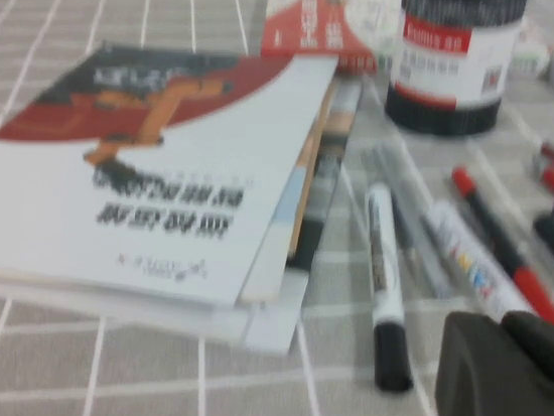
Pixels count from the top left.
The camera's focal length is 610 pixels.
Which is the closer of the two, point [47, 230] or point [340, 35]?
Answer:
point [47, 230]
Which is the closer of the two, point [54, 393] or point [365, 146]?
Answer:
point [54, 393]
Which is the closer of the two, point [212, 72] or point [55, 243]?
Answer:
point [55, 243]
